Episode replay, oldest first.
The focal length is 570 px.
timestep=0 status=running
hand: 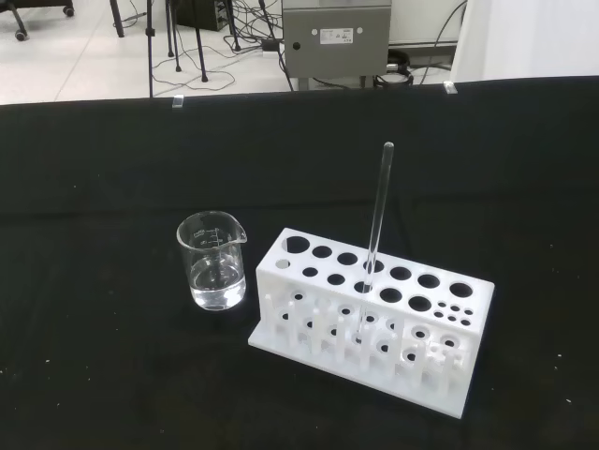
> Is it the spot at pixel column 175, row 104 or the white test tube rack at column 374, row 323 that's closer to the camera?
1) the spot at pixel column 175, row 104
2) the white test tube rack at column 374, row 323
2
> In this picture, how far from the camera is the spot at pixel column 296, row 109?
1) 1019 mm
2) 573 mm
1
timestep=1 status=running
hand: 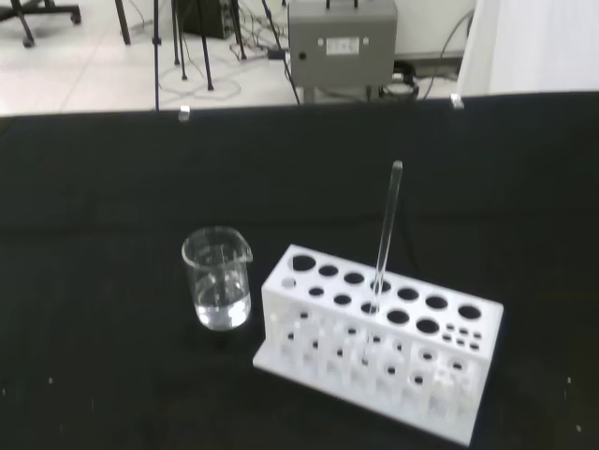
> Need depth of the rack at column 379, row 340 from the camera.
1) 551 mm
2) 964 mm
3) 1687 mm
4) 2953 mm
1
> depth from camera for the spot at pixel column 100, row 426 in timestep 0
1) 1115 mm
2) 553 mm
2
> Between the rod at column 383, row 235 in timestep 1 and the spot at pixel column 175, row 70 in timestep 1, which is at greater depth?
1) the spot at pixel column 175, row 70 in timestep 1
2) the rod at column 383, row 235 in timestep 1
1
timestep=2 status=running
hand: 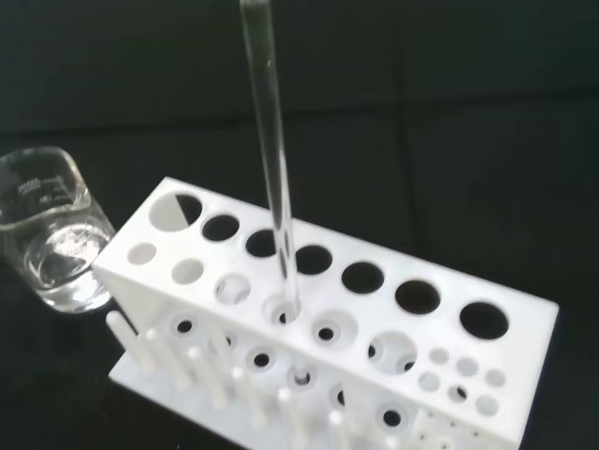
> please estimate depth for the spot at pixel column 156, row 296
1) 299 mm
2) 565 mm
1
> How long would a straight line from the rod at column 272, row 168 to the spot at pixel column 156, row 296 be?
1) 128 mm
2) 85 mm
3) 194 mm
1
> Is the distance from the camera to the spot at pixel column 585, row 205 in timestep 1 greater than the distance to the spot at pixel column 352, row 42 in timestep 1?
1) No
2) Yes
1
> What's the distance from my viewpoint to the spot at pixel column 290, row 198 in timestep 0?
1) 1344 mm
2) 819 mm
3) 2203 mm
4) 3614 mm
2
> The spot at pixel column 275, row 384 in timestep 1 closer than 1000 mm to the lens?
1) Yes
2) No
1
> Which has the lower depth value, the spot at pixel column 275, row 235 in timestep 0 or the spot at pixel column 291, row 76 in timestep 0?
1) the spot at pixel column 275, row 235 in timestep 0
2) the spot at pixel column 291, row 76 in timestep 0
1
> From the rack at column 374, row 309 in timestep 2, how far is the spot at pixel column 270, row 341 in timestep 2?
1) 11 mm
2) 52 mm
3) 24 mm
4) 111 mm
2
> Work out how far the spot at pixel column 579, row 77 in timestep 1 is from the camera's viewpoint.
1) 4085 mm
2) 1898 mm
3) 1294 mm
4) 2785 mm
3
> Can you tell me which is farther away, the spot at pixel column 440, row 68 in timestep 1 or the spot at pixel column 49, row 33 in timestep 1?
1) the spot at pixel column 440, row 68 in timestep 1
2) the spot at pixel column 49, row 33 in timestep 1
2
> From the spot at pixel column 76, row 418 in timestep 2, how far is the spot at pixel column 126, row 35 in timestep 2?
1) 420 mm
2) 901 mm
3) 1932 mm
1
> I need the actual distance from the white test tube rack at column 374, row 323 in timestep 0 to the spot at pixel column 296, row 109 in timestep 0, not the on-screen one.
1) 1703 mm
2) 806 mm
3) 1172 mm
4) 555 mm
4
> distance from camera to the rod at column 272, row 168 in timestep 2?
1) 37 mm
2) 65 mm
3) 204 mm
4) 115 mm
3
